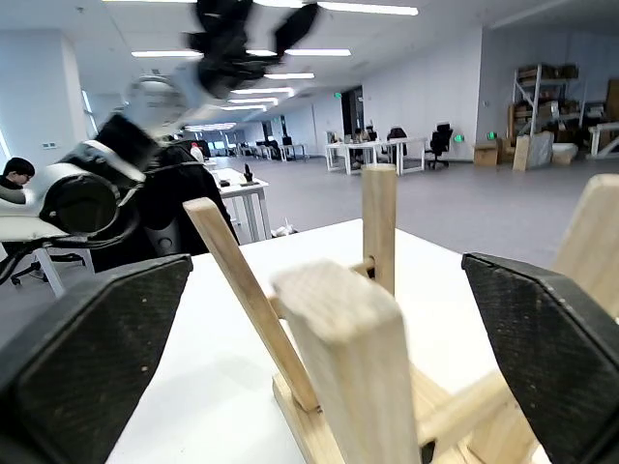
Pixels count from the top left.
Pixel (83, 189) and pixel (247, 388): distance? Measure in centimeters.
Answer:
28.0
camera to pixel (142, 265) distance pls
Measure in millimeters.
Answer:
79
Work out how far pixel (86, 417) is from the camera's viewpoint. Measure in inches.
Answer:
2.2
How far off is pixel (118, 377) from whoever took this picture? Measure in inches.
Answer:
2.5
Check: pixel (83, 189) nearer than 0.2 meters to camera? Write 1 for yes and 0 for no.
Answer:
0
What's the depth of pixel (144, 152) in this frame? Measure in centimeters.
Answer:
35.9
